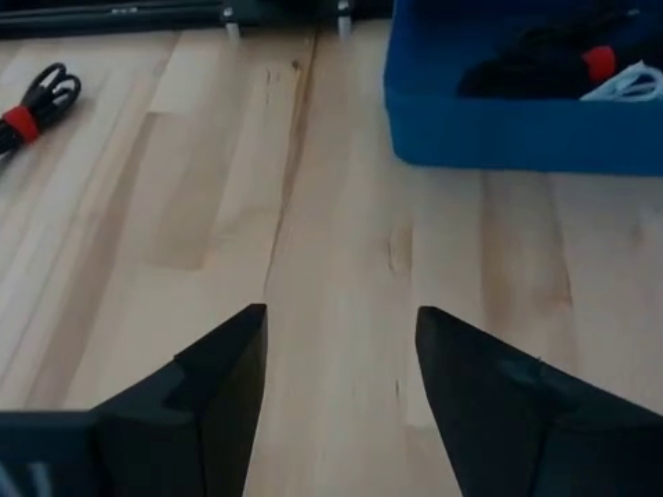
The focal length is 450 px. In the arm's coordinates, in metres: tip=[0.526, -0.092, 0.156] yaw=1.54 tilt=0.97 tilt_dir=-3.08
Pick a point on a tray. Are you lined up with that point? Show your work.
Tray: at (526, 124)
Where the gripper would land, going straight down: (366, 455)
Error right in the image ≈ 0.111 m
Error up in the image ≈ 0.169 m
Image right, in the arm's axes = (cos(yaw), sin(yaw)) = (cos(1.54), sin(1.54)) = (0.031, 1.000)
Image up, in the arm's axes = (-sin(yaw), cos(yaw)) = (-1.000, 0.031)
Move = error right × image right + error up × image up = 0.111 × (0.031, 1.000) + 0.169 × (-1.000, 0.031) = (-0.166, 0.116) m
Goal = tip + move = (0.526, -0.092) + (-0.166, 0.116) = (0.360, 0.024) m
Length of the move = √((-0.166)² + 0.116²) = 0.203 m
Lined up (within 0.02 m)? 0.203 ≥ 0.02, so no
